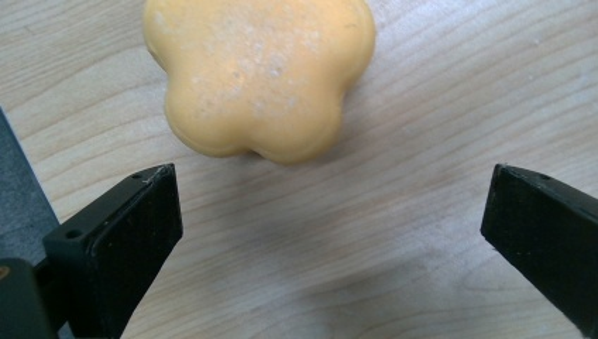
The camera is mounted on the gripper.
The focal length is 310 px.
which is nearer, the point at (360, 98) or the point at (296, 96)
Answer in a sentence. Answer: Looking at the point at (360, 98) and the point at (296, 96), what sits nearer the lens is the point at (296, 96).
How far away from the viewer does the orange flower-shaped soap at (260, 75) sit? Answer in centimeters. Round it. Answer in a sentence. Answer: The orange flower-shaped soap at (260, 75) sits 8 centimetres from the camera.
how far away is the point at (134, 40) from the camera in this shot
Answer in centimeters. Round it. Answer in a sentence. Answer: Along the camera's viewing axis, the point at (134, 40) is 11 centimetres out.
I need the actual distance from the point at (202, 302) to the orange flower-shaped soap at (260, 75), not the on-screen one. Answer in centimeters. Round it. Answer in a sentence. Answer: The real-world distance between the point at (202, 302) and the orange flower-shaped soap at (260, 75) is approximately 10 centimetres.
